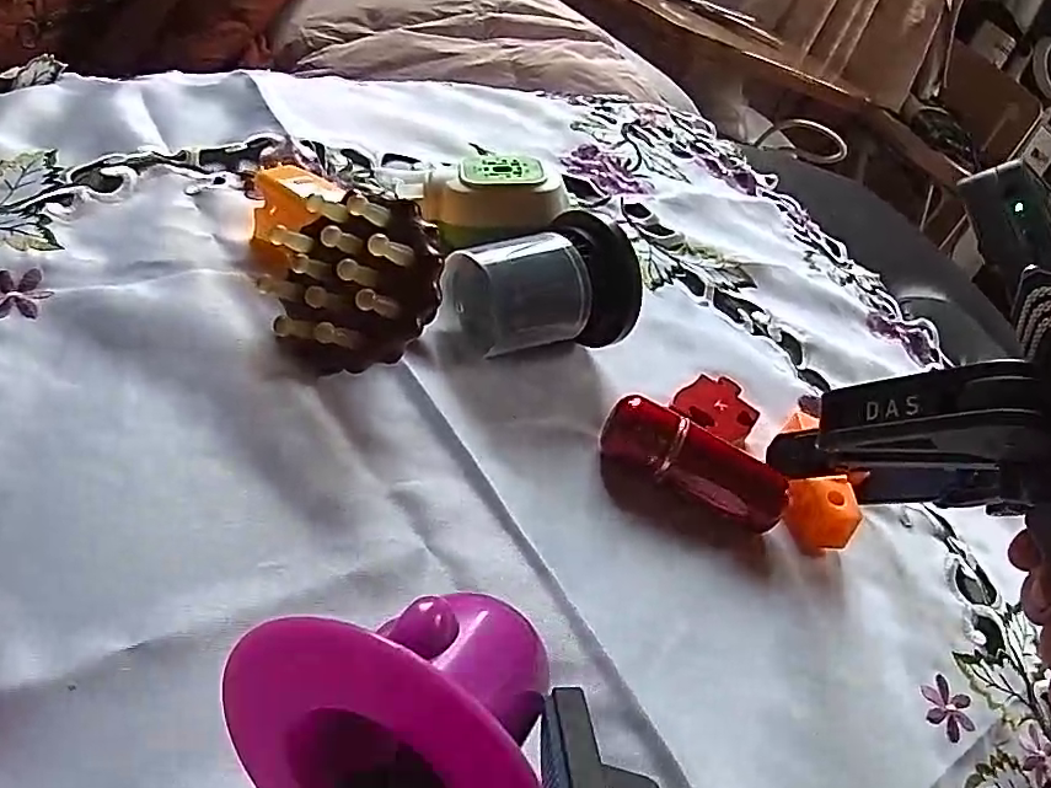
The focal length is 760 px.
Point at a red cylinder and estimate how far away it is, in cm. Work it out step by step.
Position in the image: (691, 468)
Edge pixels: (607, 418), (784, 507)
Apparent size = √((784 − 607)² + (507 − 418)²) = 198 px
True size ≈ 7.3 cm
Depth = focal length × true size ÷ apparent size = 760 × 7.3 ÷ 198 = 28.0 cm
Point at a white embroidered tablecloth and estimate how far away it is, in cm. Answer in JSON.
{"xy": [119, 487], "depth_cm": 19.4}
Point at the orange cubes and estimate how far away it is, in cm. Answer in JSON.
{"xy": [826, 512], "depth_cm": 26.8}
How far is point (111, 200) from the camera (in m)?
0.270
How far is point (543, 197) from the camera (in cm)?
30.3
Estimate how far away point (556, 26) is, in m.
0.600
